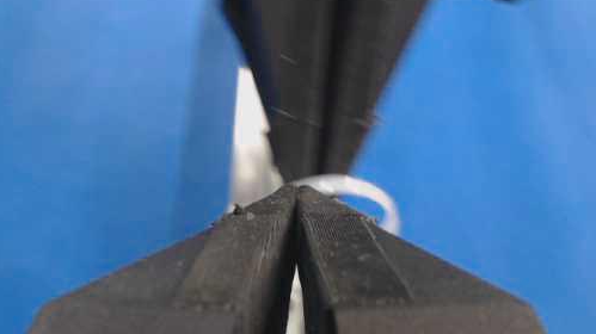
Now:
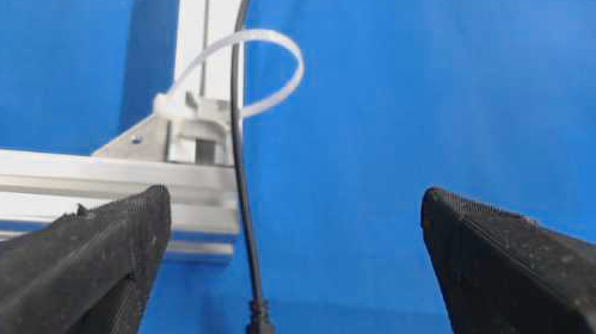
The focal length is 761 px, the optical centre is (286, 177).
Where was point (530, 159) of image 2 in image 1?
out of view
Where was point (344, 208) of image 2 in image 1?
out of view
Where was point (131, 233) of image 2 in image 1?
on the gripper
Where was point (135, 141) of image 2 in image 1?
hidden
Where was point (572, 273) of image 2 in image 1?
on the gripper
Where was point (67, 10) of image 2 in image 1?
[106, 145]
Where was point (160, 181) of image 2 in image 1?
out of view
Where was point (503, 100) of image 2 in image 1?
out of view
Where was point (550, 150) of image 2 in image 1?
out of view
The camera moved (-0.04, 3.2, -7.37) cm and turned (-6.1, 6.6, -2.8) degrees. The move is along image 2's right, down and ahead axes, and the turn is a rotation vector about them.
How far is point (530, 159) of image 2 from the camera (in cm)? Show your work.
In image 1: out of view, so can't triangulate
Depth ≈ 38.1 cm
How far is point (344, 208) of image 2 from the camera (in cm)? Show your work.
In image 1: out of view, so can't triangulate
Depth ≈ 34.4 cm
